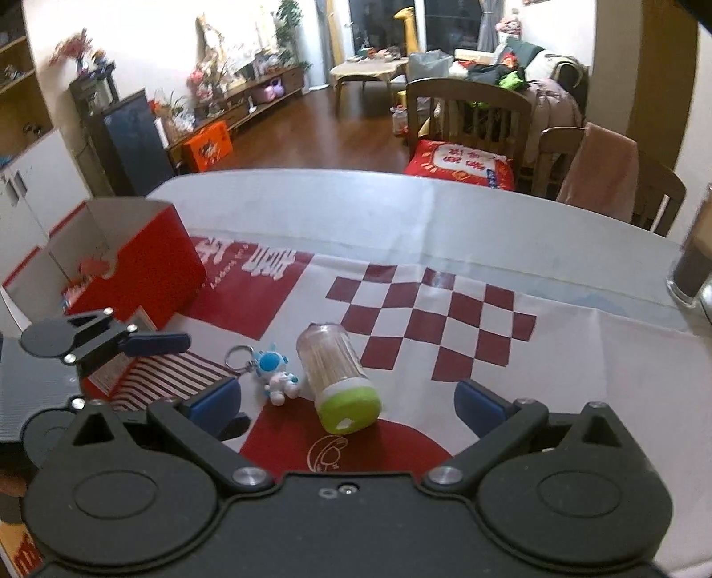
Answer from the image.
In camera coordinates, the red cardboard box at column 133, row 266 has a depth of 28.1 centimeters.
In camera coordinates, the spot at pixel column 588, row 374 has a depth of 24.2 centimeters.
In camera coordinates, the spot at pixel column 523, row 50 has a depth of 193.1 centimeters.
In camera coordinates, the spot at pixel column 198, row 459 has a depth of 6.1 centimeters.
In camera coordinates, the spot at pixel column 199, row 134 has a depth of 229.0 centimeters.
